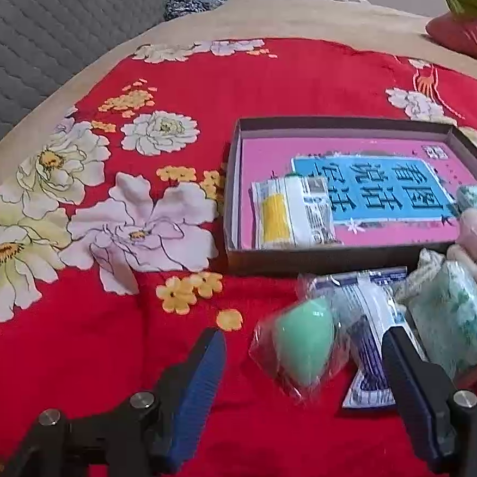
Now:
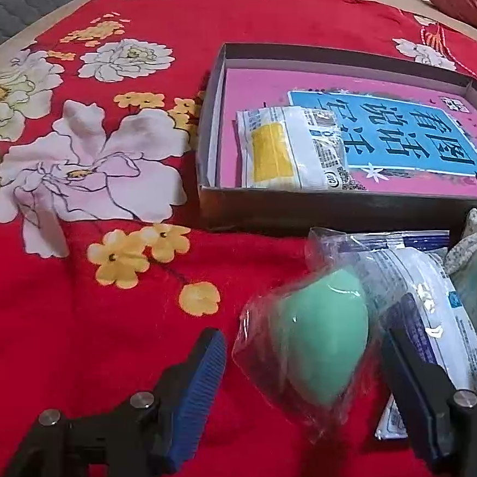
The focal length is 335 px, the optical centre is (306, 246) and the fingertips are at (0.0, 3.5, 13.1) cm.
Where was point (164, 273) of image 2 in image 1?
[206, 304]
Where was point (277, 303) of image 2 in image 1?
[275, 321]
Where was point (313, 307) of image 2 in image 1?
[295, 322]
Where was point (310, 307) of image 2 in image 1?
[293, 323]
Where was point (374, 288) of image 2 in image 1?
[342, 311]
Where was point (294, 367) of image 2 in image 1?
[285, 359]
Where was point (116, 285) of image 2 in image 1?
[175, 312]
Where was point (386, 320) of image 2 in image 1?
[351, 332]
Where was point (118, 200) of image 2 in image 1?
[172, 255]
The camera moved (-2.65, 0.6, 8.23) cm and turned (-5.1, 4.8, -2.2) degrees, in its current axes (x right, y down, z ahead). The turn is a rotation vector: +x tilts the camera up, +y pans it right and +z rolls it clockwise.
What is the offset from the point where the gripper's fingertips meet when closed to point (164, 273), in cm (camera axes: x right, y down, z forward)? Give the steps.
In image 1: (206, 304)
Lens distortion: too large to triangulate
Depth ≈ 13.9 cm
Right of the camera ≈ -6.3 cm
Down from the camera ≈ 1.2 cm
From the fingertips = (right, down, depth) − fingertips = (-6.3, 1.2, 13.9) − (0.0, 3.5, 13.1) = (-6.3, -2.3, 0.8) cm
Between the fingers? no
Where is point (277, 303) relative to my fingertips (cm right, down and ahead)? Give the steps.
In image 1: (275, 321)
Lens distortion: small
Without the rotation = (275, 321) rotated by (5.1, -4.8, 2.2) degrees = (245, 289)
Disparity in x = 245 − 277 = -32 px
Pixels from centre = 245 − 306 = -61 px
Depth = (focal length × move right − pixels from centre × move ahead) ÷ disparity = (335 × (-2.65) − (-61) × 8.23) ÷ (-32) = (-887.75 − (-502.03)) ÷ (-32) = -385.72 ÷ (-32) = 12.1 cm
Right of the camera = (x − centre x) × depth ÷ focal length = (277 − 306) × 12.1 ÷ 335 = -1.0 cm
Down from the camera = (y − centre y) × depth ÷ focal length = (303 − 246) × 12.1 ÷ 335 = 2.1 cm
From the fingertips = (right, down, depth) − fingertips = (-1.0, 2.1, 12.1) − (0.0, 3.5, 13.1) = (-1.0, -1.4, -1.0) cm
Between the fingers? maybe
